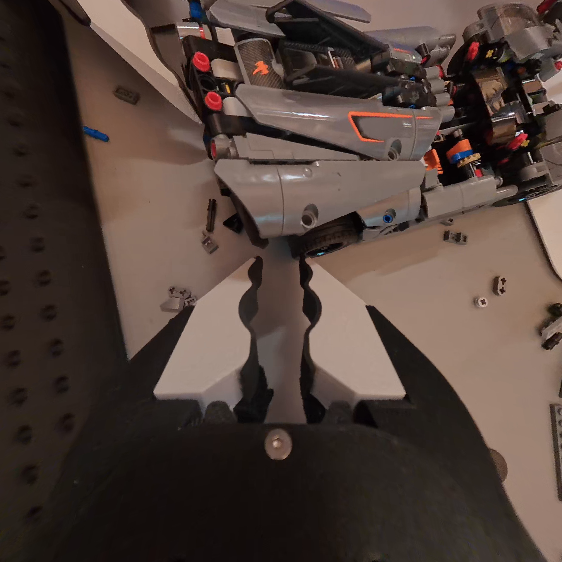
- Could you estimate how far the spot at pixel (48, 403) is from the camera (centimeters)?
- 13.6 cm.
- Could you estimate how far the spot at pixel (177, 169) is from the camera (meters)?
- 0.180 m.
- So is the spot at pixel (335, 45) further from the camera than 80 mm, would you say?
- Yes.
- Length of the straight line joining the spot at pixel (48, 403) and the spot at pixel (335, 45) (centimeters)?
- 23.5 cm.
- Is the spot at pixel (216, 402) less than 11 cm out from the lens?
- Yes.
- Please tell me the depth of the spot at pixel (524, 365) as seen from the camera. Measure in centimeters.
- 17.7 cm.
